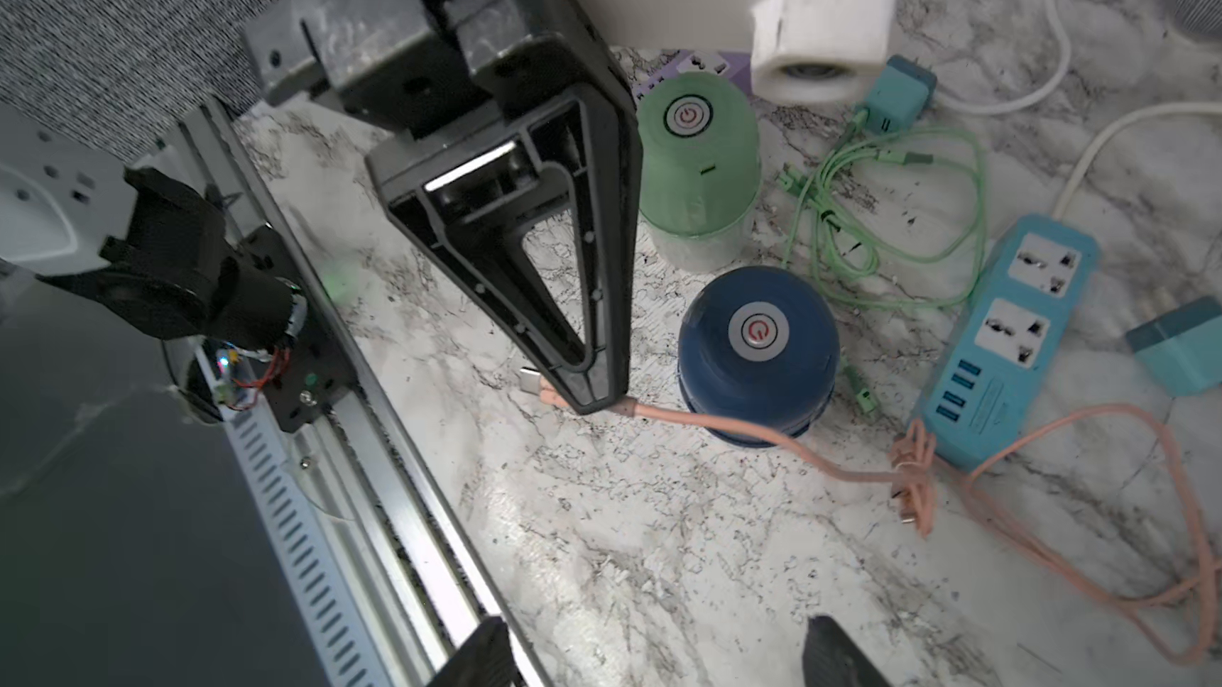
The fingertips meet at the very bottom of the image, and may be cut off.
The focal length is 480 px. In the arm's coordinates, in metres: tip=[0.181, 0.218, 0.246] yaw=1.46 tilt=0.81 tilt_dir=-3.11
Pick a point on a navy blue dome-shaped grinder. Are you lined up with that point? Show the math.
Navy blue dome-shaped grinder: at (758, 348)
Spot straight below the gripper: (713, 584)
Error right in the picture ≈ 0.030 m
Error up in the picture ≈ 0.107 m
Picture right, in the arm's axes = (cos(yaw), sin(yaw)) = (cos(1.46), sin(1.46)) = (0.111, 0.994)
Picture up, in the arm's axes = (-sin(yaw), cos(yaw)) = (-0.994, 0.111)
Move = error right × picture right + error up × picture up = 0.030 × (0.111, 0.994) + 0.107 × (-0.994, 0.111) = (-0.103, 0.042) m
Goal = tip + move = (0.181, 0.218) + (-0.103, 0.042) = (0.078, 0.260) m
Length of the move = √((-0.103)² + 0.042²) = 0.111 m
Lined up (within 0.02 m)? 0.111 ≥ 0.02, so no
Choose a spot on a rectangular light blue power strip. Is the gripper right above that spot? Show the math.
Rectangular light blue power strip: at (1004, 340)
Spot straight below the gripper: (713, 584)
Error right in the picture ≈ 0.187 m
Error up in the picture ≈ 0.137 m
Picture right, in the arm's axes = (cos(yaw), sin(yaw)) = (cos(1.46), sin(1.46)) = (0.111, 0.994)
Picture up, in the arm's axes = (-sin(yaw), cos(yaw)) = (-0.994, 0.111)
Move = error right × picture right + error up × picture up = 0.187 × (0.111, 0.994) + 0.137 × (-0.994, 0.111) = (-0.115, 0.201) m
Goal = tip + move = (0.181, 0.218) + (-0.115, 0.201) = (0.066, 0.419) m
Length of the move = √((-0.115)² + 0.201²) = 0.232 m
Lined up (within 0.02 m)? 0.232 ≥ 0.02, so no
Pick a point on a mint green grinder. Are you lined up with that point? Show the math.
Mint green grinder: at (695, 165)
Spot straight below the gripper: (713, 584)
Error right in the picture ≈ 0.001 m
Error up in the picture ≈ 0.216 m
Picture right, in the arm's axes = (cos(yaw), sin(yaw)) = (cos(1.46), sin(1.46)) = (0.111, 0.994)
Picture up, in the arm's axes = (-sin(yaw), cos(yaw)) = (-0.994, 0.111)
Move = error right × picture right + error up × picture up = 0.001 × (0.111, 0.994) + 0.216 × (-0.994, 0.111) = (-0.215, 0.025) m
Goal = tip + move = (0.181, 0.218) + (-0.215, 0.025) = (-0.034, 0.243) m
Length of the move = √((-0.215)² + 0.025²) = 0.216 m
Lined up (within 0.02 m)? 0.216 ≥ 0.02, so no
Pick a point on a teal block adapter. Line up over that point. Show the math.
Teal block adapter: at (1182, 350)
Spot straight below the gripper: (713, 584)
Error right in the picture ≈ 0.283 m
Error up in the picture ≈ 0.126 m
Picture right, in the arm's axes = (cos(yaw), sin(yaw)) = (cos(1.46), sin(1.46)) = (0.111, 0.994)
Picture up, in the arm's axes = (-sin(yaw), cos(yaw)) = (-0.994, 0.111)
Move = error right × picture right + error up × picture up = 0.283 × (0.111, 0.994) + 0.126 × (-0.994, 0.111) = (-0.094, 0.295) m
Goal = tip + move = (0.181, 0.218) + (-0.094, 0.295) = (0.087, 0.513) m
Length of the move = √((-0.094)² + 0.295²) = 0.310 m
Already lined up (within 0.02 m)? 0.310 ≥ 0.02, so no
